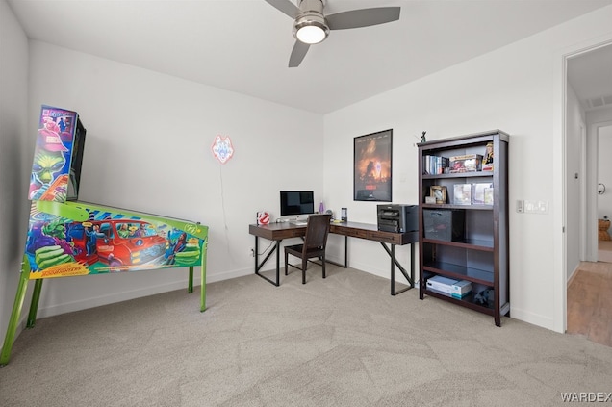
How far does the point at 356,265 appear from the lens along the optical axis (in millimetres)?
4265

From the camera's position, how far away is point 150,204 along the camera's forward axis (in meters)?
3.22

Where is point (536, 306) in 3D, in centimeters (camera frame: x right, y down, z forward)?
(218, 97, 249)

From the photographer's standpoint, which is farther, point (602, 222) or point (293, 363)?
point (602, 222)

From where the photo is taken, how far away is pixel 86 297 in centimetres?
282

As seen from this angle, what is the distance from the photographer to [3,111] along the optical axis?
206 cm

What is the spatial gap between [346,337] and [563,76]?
3.00 meters

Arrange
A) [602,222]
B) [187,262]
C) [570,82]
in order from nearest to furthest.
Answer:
[187,262], [570,82], [602,222]

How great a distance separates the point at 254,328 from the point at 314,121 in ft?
11.8

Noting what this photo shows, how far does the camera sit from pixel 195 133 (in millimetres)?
3541

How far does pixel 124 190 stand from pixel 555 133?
441 centimetres

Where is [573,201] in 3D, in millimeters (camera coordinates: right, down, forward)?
(3871, -27, 3808)

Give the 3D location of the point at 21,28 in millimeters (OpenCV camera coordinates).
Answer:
(-2550, -1570, 2386)

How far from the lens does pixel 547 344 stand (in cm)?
213

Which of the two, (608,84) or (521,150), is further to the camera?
(608,84)

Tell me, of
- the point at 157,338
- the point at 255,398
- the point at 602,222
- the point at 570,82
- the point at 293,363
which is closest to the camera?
the point at 255,398

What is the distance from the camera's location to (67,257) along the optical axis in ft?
6.93

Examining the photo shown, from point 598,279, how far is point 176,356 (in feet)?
17.4

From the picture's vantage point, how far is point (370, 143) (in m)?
4.08

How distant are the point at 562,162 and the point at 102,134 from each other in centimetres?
458

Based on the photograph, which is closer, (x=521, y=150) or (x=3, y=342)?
(x=3, y=342)

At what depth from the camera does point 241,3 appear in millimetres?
2068

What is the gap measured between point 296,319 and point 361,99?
11.0 feet
